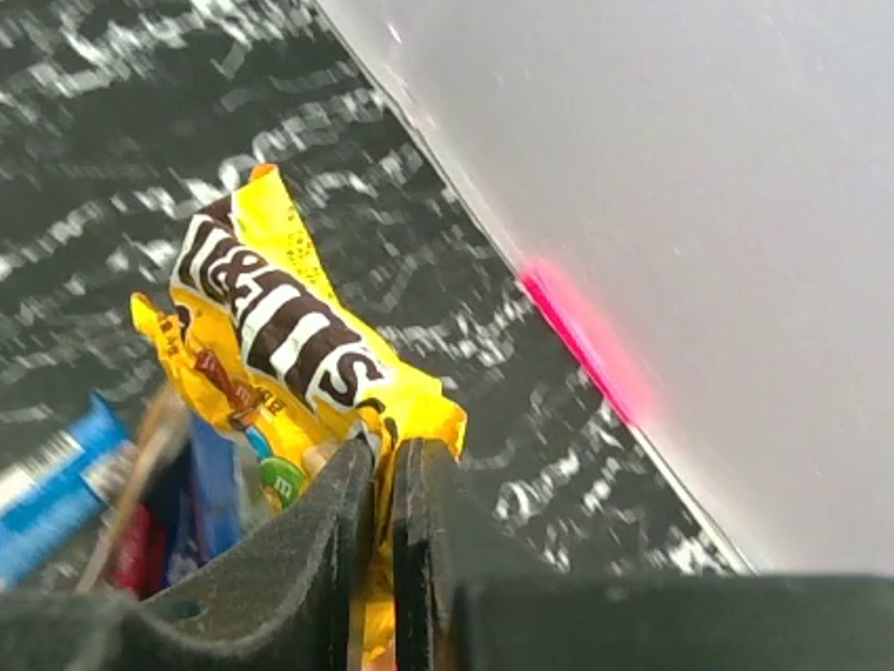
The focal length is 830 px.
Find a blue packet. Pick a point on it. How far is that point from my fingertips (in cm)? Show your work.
Where the fingertips would meet: at (389, 452), depth ≈ 14.9 cm
Blue packet: at (9, 524), depth ≈ 45.6 cm
Ahead = object depth - fingertip depth = 45.6 - 14.9 = 30.7 cm
Right of the fingertips ≈ -22.8 cm
Down from the fingertips ≈ 7.5 cm
Straight-line distance = √(ahead² + right² + down²) = √(30.7² + (-22.8)² + 7.5²) = 39.0 cm
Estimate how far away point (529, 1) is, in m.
0.607
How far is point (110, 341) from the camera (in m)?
0.540
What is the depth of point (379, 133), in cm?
70.5
